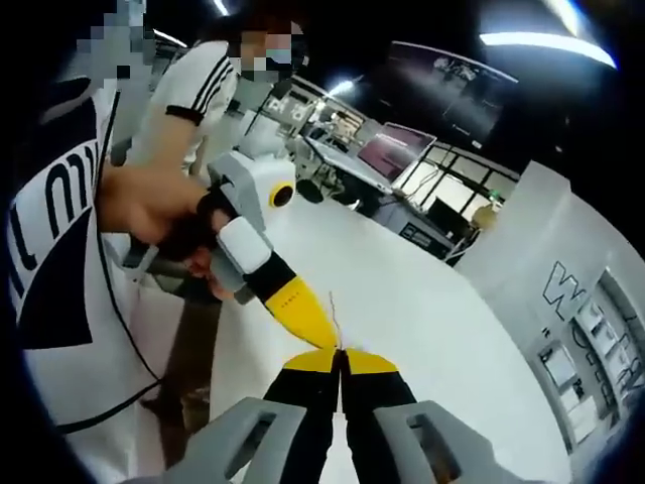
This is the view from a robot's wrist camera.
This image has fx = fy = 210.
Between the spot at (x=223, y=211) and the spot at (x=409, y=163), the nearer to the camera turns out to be the spot at (x=223, y=211).
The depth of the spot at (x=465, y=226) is 2.41 metres.
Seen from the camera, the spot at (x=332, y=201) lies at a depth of 0.67 metres.
